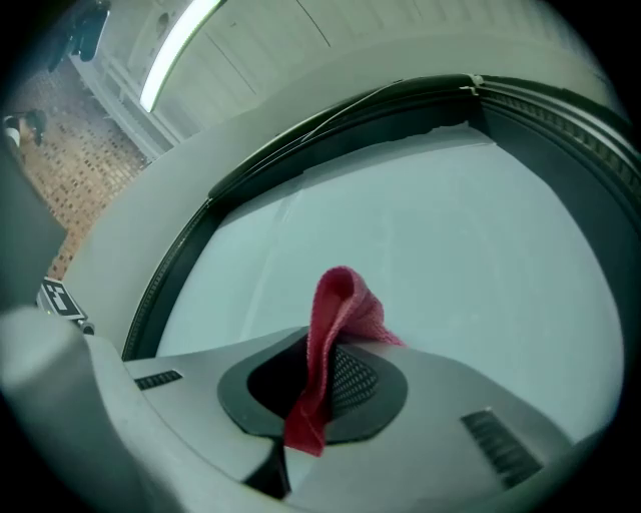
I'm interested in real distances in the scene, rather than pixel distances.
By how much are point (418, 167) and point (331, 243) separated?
179mm

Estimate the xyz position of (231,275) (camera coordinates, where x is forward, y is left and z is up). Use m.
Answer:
(0.259, 0.162, -0.038)

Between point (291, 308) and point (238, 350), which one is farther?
point (291, 308)

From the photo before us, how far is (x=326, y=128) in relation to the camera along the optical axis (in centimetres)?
25.3

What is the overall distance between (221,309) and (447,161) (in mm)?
422

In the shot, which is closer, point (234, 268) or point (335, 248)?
point (335, 248)

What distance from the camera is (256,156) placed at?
35.6 centimetres

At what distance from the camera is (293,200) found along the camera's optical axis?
304 millimetres

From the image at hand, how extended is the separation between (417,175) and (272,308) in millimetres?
260

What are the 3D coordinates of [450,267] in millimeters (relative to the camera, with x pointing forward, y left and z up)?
(102, -109, -10)

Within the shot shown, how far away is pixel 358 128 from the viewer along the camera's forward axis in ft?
0.86

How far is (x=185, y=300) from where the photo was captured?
0.32 meters

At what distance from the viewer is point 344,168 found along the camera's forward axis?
0.931ft

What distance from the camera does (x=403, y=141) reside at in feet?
0.82

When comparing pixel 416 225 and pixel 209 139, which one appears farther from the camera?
pixel 209 139

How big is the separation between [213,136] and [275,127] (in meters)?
0.63

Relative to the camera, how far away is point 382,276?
12.9 centimetres
